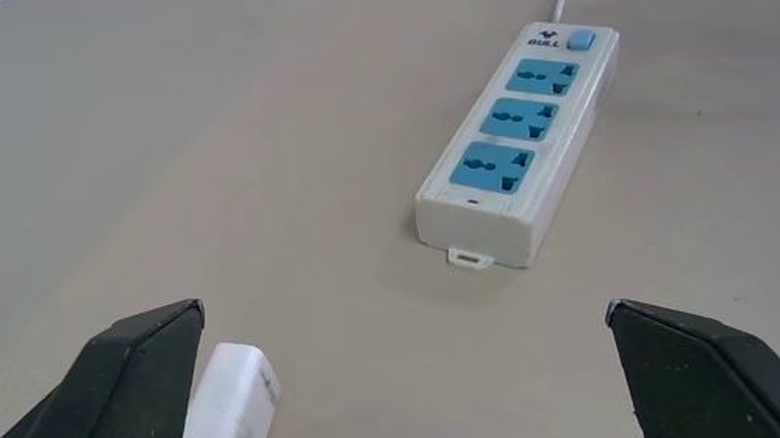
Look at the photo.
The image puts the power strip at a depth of 310mm.
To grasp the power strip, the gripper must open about 63mm.
